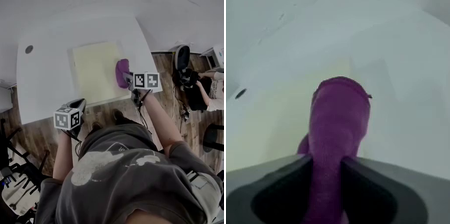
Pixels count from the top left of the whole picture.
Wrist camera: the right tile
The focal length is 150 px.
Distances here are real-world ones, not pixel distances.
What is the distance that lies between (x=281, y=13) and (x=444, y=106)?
21.63 inches

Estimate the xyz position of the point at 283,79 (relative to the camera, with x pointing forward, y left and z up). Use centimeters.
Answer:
(48.2, 18.9, 10.7)

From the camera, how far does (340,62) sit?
38.7 cm

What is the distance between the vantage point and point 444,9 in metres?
0.378

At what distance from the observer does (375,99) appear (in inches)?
10.06

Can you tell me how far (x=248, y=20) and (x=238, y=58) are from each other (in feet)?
0.712

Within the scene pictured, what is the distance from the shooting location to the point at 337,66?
381 mm

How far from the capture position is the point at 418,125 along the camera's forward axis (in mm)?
192

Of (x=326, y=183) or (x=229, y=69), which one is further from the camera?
(x=229, y=69)

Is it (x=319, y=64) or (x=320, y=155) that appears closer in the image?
(x=320, y=155)

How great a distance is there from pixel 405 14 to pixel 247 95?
0.675 m

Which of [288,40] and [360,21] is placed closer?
[360,21]

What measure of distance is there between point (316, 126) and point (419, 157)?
0.131 metres

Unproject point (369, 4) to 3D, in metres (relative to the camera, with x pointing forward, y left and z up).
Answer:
(0.400, -0.108, 0.339)

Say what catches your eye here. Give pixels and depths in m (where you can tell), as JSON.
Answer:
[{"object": "board", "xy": [264, 120]}, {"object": "cloth", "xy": [336, 126], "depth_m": 0.109}]

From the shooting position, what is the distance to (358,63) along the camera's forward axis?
0.348 metres

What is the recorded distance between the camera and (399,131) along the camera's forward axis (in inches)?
7.88

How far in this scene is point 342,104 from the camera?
115 millimetres
